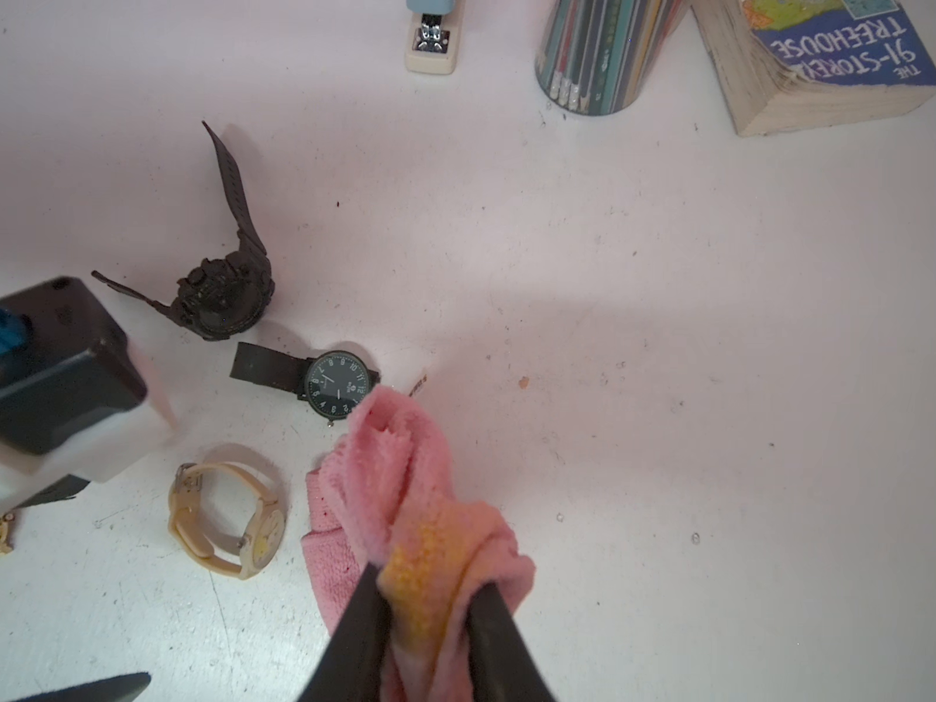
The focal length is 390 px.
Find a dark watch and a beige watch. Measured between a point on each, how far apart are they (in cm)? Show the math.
Dark watch: pixel (337, 384), depth: about 24.2 cm
Beige watch: pixel (261, 533), depth: about 21.4 cm
Gap across the image: about 8.1 cm
Depth gap = 24.2 - 21.4 = 2.8 cm
Total distance = sqrt(gap across the image^2 + depth gap^2) = sqrt(8.1^2 + 2.8^2) = 8.6 cm
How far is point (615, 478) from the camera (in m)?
0.235
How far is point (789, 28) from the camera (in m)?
0.271
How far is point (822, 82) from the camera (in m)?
0.255
